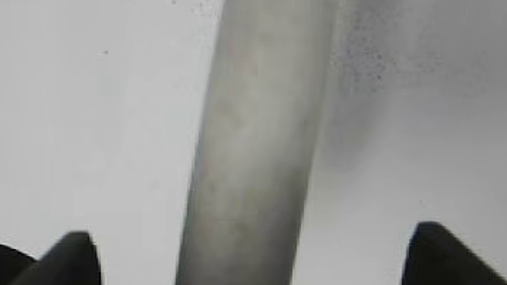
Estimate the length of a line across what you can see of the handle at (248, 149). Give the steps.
Actual size: about 1.7 cm
Edge pixels: (198, 142), (312, 160)
Size in the image = sqrt((312 - 198)^2 + (160 - 142)^2) = 115 px
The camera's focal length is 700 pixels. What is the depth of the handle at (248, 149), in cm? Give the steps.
Distance = focal length * actual size / size in the image = 700 * 1.7 / 115 = 10.3 cm
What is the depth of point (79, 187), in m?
0.276
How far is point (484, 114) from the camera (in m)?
0.256
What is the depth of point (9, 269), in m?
0.316
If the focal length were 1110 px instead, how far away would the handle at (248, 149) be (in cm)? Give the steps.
Distance = focal length * actual size / size in the image = 1110 * 1.7 / 115 = 16.4 cm
